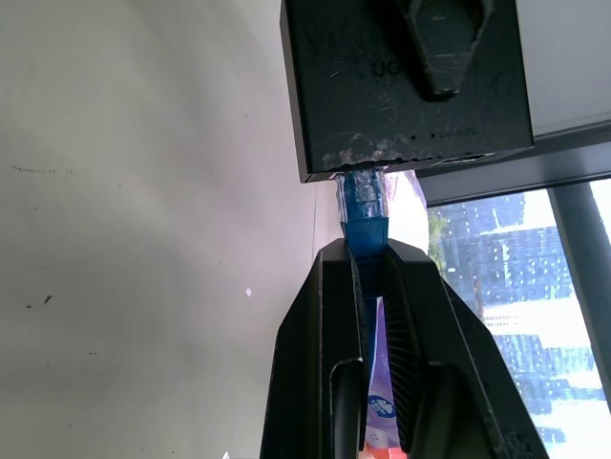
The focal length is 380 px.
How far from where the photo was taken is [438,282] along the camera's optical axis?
7.2 cm

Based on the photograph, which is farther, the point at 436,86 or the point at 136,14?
the point at 136,14

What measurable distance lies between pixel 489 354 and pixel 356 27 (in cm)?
6.6

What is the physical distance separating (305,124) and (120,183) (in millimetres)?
87

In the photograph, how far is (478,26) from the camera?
75 mm

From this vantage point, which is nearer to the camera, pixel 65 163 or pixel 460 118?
pixel 460 118

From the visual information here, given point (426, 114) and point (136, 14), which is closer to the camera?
point (426, 114)

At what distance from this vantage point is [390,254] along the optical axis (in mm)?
83

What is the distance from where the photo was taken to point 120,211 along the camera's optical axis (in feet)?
0.43

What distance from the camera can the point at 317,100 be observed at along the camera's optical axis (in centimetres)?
7.6

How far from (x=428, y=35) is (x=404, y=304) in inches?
2.09

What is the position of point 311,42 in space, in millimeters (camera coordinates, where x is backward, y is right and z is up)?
(-75, 2, 37)

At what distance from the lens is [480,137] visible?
0.257 ft

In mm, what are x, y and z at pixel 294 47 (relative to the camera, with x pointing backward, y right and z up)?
(-75, -1, 36)

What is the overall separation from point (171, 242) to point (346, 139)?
9.9 cm

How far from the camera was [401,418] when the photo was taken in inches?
2.79

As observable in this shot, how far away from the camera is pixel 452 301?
0.07 metres

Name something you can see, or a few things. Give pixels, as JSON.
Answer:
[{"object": "blue Ethernet cable", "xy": [364, 211]}]
